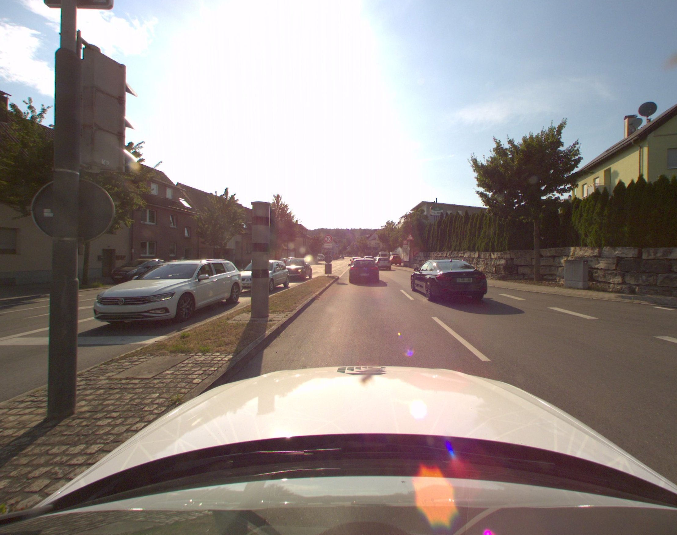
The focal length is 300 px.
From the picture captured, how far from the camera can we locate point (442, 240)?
2760 centimetres

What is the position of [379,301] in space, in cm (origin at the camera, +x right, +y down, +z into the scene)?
(141, 112, 999)

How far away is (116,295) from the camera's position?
680cm

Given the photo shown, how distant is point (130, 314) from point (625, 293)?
48.8 feet

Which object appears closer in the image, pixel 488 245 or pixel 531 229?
pixel 531 229

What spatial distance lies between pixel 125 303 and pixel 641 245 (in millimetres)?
16373

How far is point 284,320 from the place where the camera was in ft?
22.0

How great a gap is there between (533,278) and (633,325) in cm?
1065

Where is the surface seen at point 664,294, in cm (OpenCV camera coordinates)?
(1093, 89, 926)

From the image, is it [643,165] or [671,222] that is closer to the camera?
[671,222]

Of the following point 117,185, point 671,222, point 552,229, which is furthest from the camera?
point 117,185

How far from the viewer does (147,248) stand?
2634cm

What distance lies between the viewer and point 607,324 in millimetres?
5893

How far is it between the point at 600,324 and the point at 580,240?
10204mm

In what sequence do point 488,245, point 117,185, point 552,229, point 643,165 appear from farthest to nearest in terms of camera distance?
point 643,165
point 488,245
point 117,185
point 552,229

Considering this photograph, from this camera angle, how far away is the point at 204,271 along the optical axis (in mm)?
9051

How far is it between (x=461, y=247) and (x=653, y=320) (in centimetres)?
1784

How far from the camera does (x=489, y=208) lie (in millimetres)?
14625

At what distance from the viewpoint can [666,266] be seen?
9402 millimetres

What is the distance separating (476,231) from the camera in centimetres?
2145

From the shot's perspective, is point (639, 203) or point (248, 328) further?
point (639, 203)

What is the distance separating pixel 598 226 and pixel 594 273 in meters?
2.13

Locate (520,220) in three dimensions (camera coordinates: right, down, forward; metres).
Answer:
(10.85, -2.76, 16.84)
